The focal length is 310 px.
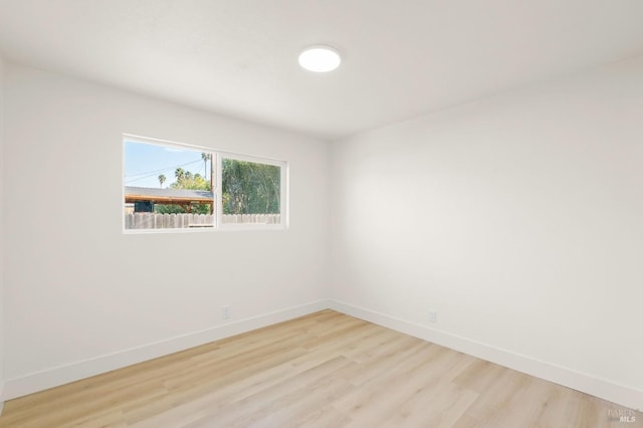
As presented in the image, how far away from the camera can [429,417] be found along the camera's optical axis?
2.08 metres

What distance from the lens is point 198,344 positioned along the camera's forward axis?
10.5 feet

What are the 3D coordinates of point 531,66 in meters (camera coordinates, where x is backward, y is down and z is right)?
(-2.32, -1.12, 1.60)

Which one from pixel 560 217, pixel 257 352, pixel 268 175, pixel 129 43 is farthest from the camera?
pixel 268 175

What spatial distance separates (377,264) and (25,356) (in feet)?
11.2

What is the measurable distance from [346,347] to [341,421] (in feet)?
3.91

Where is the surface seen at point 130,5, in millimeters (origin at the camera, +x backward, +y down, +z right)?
(-1646, -1124, -1032)

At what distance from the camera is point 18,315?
7.57 ft

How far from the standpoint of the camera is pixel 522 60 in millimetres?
2236

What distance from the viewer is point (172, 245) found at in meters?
3.07

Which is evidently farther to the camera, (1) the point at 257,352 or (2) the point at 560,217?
(1) the point at 257,352

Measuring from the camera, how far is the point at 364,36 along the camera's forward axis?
6.36 ft

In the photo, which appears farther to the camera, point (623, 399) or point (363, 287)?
point (363, 287)

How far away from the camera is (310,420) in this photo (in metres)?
2.04

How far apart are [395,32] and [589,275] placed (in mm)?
2338

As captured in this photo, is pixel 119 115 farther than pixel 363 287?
No

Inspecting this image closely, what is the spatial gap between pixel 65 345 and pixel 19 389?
1.19ft

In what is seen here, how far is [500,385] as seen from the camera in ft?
8.11

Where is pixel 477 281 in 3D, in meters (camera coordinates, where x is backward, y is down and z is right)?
(-3.01, 0.67, 1.54)

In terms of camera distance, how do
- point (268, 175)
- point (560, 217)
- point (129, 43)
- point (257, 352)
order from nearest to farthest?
1. point (129, 43)
2. point (560, 217)
3. point (257, 352)
4. point (268, 175)

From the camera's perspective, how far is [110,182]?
8.82 ft

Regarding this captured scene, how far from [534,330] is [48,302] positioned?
4.02 metres

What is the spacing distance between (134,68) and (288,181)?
2141mm
